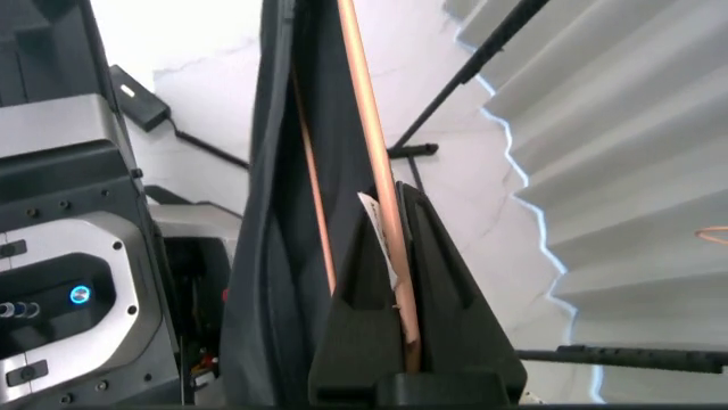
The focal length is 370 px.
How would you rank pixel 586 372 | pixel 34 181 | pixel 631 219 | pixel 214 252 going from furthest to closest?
pixel 586 372 > pixel 631 219 > pixel 214 252 > pixel 34 181

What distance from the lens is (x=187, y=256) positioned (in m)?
0.815

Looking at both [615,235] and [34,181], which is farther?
[615,235]

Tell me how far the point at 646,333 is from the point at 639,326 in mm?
26

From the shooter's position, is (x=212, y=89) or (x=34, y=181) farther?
(x=212, y=89)

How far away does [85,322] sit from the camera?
32.2cm

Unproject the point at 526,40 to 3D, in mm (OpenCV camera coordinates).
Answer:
(642, -645, 1428)

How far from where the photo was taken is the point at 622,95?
1.150 meters

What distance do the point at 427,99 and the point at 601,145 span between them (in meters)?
0.655

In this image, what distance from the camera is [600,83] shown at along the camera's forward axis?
121.3 cm

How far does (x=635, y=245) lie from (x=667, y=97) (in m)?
0.459

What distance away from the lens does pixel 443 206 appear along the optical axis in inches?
54.37

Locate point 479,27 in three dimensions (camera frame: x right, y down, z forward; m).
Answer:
(0.513, -0.775, 1.598)

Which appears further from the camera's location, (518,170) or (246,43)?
(518,170)

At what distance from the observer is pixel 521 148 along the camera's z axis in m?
1.531

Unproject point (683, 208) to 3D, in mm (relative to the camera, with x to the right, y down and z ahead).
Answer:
(912, 10, 1031)

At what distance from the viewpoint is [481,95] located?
1639 millimetres

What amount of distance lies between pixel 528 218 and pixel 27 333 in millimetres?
1535

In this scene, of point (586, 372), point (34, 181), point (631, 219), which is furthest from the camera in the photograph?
point (586, 372)

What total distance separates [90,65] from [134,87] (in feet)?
2.699

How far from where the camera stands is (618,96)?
3.829 ft

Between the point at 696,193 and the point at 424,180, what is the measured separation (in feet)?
2.594

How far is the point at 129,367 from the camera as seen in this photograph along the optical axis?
327mm
